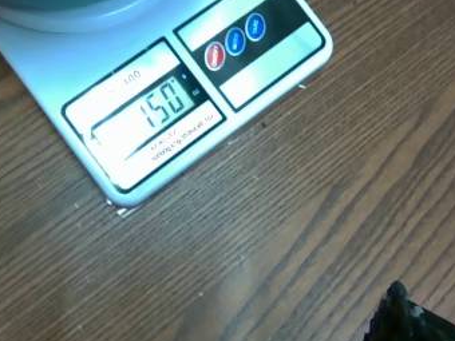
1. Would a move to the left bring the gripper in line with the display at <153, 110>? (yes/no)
yes
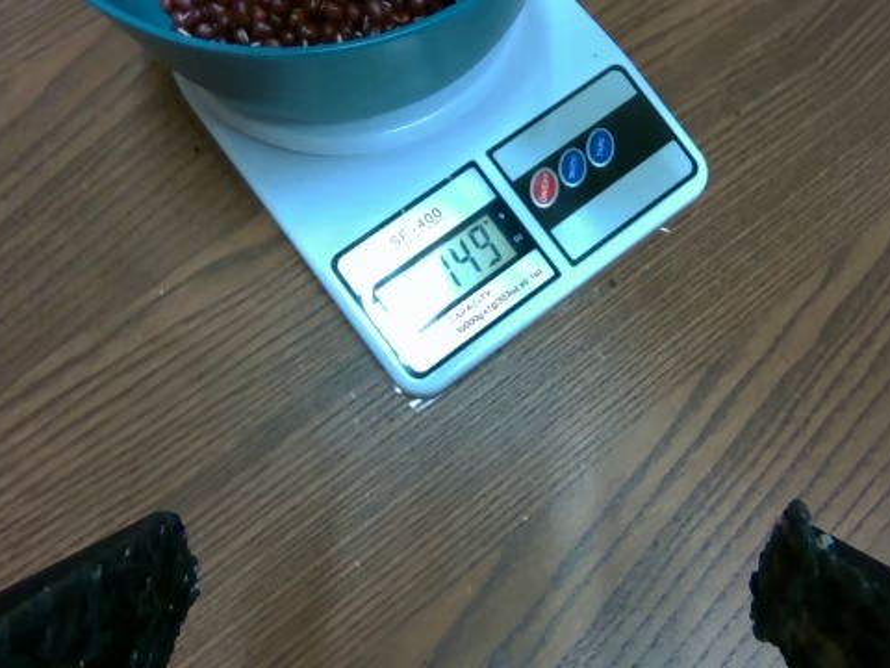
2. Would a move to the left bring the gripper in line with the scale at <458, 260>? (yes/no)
yes
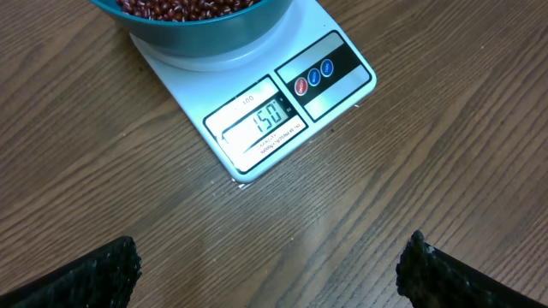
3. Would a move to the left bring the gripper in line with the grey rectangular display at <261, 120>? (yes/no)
yes
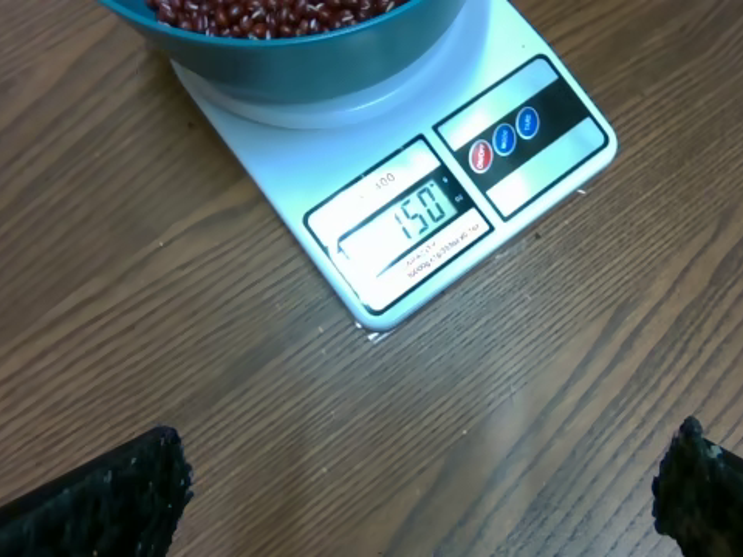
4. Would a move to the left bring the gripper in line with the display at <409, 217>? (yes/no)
yes
